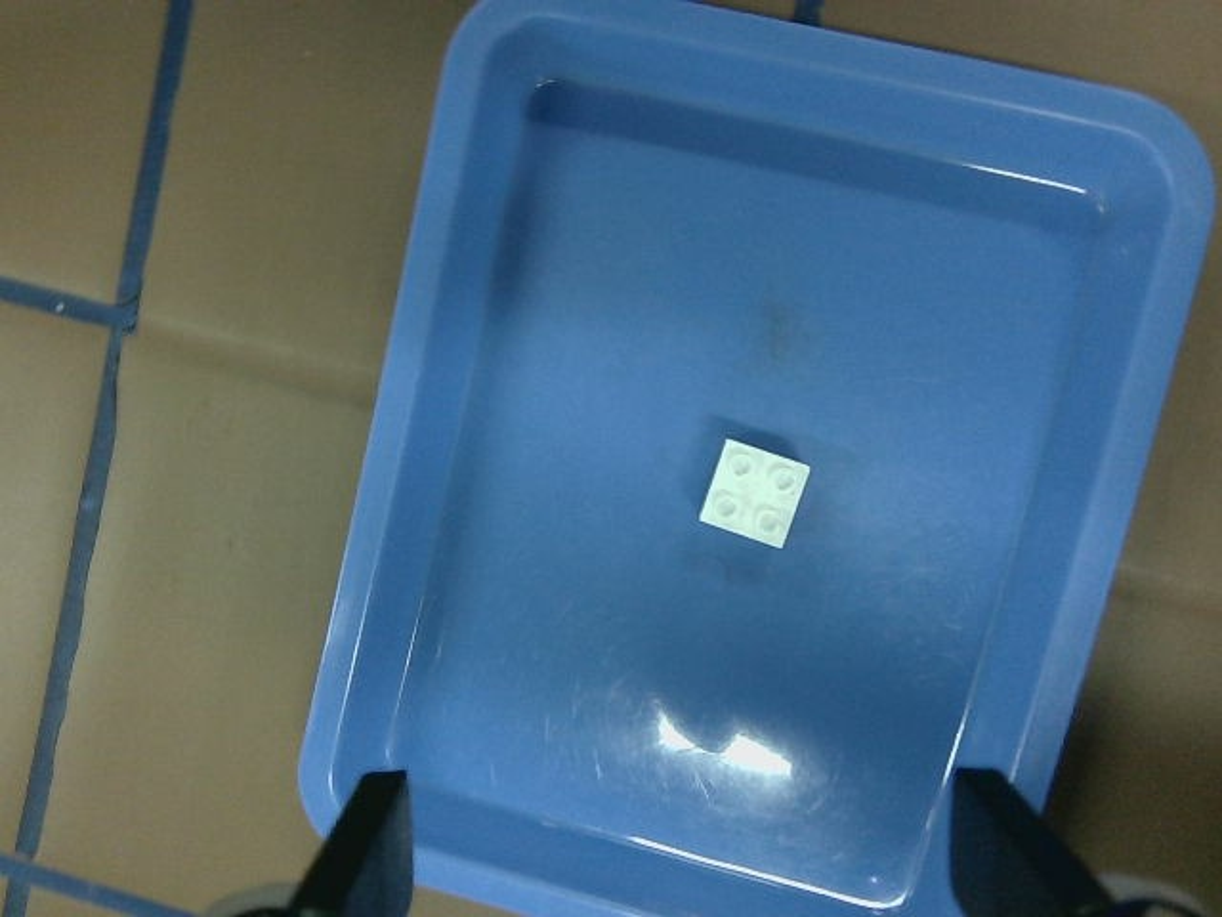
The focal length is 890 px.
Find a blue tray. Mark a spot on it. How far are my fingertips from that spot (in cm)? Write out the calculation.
Where the fingertips would meet: at (684, 779), depth: about 16.0 cm
Blue tray: at (898, 268), depth: about 33.0 cm
Forward = object depth - fingertip depth = 33.0 - 16.0 = 17.0 cm
Right of the fingertips: about 9.3 cm
Down from the fingertips: about -13.0 cm
Straight-line distance = sqrt(forward^2 + right^2 + down^2) = sqrt(17.0^2 + 9.3^2 + (-13.0)^2) = 23.3 cm
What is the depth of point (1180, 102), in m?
0.318
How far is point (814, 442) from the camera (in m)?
0.338
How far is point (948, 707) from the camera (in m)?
0.341
